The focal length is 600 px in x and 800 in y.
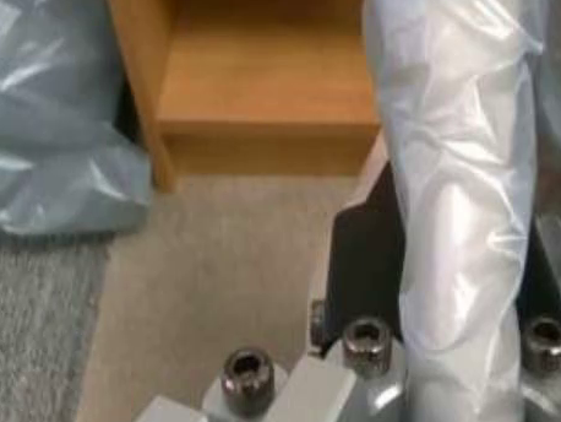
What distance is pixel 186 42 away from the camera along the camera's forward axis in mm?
523

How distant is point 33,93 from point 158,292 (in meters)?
0.143

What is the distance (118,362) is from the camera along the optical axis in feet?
1.554

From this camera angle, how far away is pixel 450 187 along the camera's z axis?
0.326 feet

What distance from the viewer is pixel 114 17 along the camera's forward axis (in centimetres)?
42.5

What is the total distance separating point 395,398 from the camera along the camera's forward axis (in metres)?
0.095

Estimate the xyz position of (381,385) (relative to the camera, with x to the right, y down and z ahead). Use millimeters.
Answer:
(16, 21, 96)

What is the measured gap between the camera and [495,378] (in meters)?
0.091

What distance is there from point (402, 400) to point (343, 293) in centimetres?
2.1

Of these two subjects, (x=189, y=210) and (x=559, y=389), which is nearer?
(x=559, y=389)

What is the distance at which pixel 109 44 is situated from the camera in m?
0.476

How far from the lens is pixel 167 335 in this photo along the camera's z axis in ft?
1.570

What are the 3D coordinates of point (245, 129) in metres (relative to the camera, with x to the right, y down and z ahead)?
(-0.026, -0.049, 0.486)

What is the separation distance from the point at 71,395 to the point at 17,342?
2.27 inches

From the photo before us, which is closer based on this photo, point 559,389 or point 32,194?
point 559,389

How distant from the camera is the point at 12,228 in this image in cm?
48.3

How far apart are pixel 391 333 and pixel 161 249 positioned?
42.4 centimetres

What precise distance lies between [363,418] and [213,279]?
41.0 cm

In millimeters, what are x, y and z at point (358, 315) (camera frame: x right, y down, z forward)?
(14, 14, 108)

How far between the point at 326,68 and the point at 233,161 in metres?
0.099
